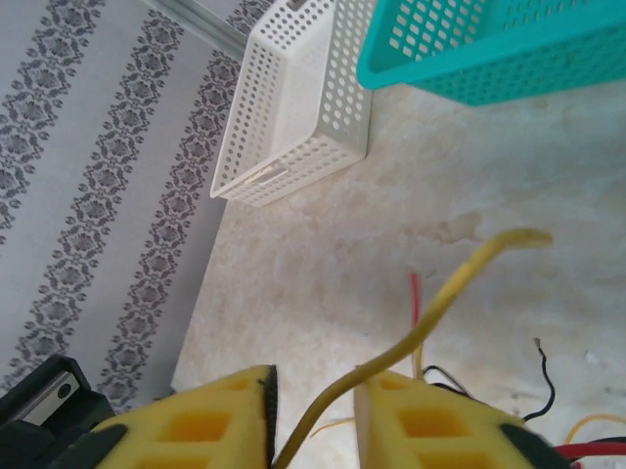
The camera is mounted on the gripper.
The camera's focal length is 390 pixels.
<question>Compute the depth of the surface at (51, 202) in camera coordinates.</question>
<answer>62.7 cm</answer>
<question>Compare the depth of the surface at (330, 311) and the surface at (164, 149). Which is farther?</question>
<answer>The surface at (164, 149)</answer>
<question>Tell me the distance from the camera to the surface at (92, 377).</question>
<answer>66.1 cm</answer>
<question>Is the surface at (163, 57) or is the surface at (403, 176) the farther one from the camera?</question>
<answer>The surface at (163, 57)</answer>
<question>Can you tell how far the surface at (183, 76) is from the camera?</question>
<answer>75.7 cm</answer>
